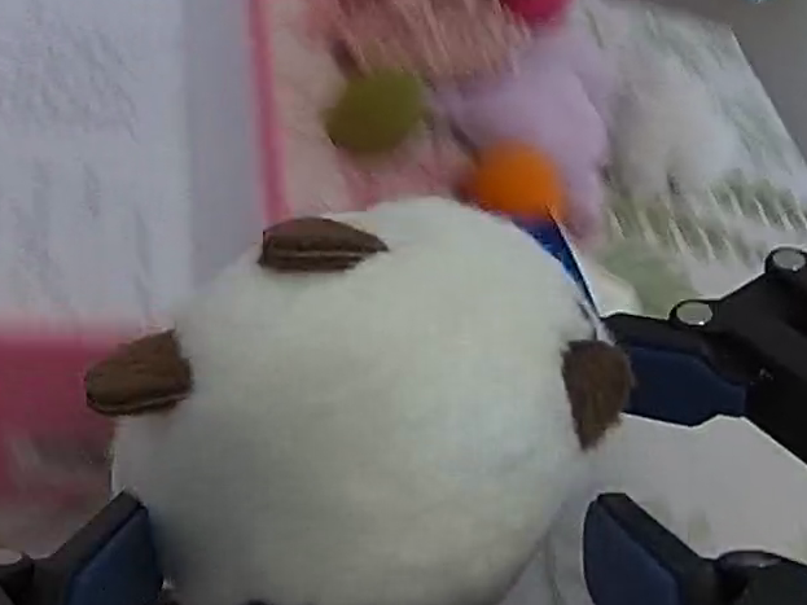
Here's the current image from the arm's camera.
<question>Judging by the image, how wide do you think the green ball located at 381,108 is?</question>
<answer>About 4cm</answer>
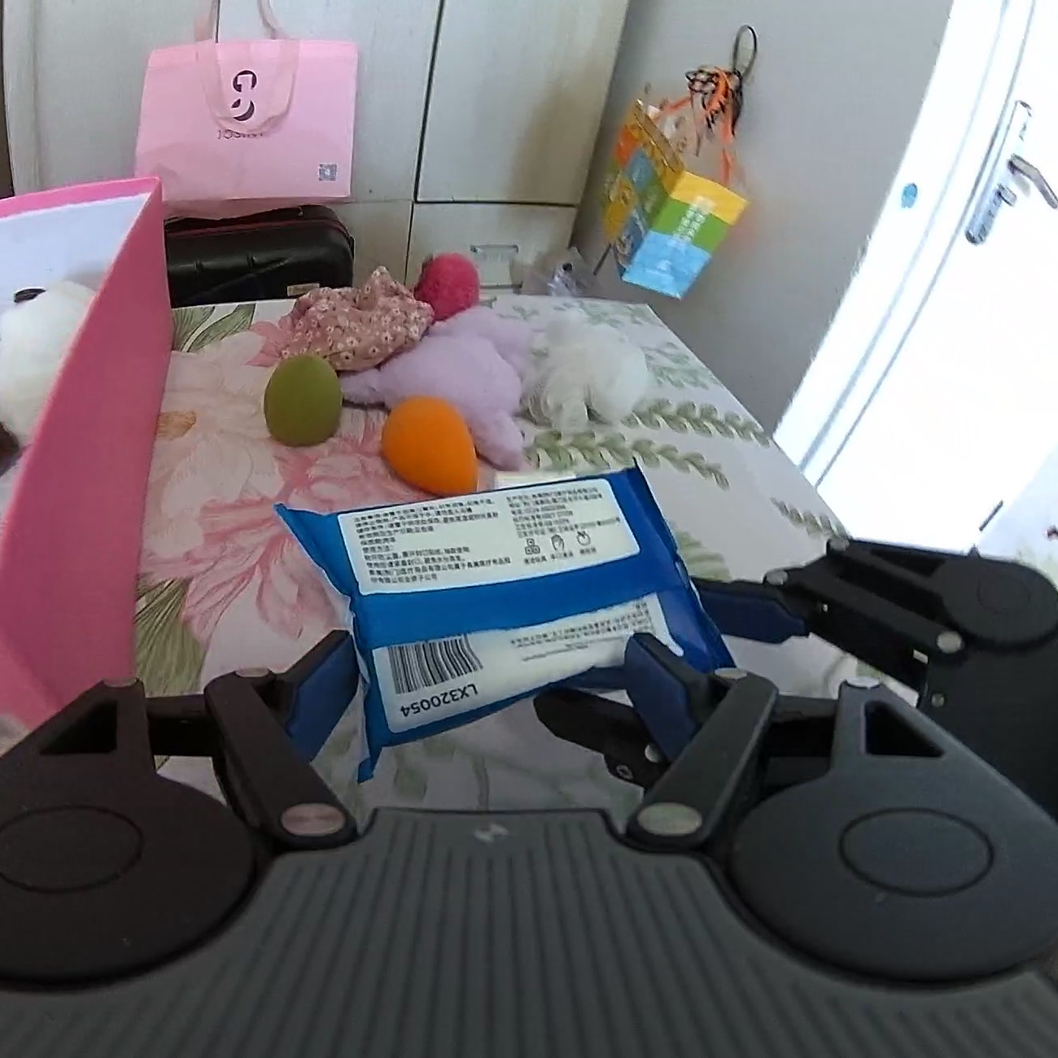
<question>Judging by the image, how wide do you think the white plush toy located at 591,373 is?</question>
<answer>About 6cm</answer>
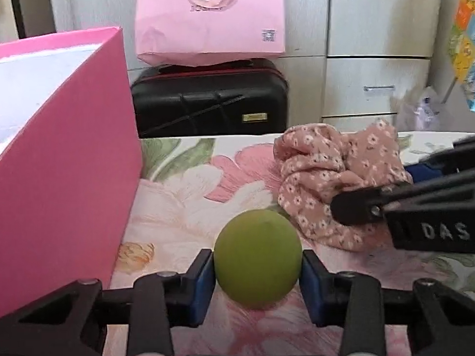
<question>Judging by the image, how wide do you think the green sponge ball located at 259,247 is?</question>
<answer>About 3cm</answer>
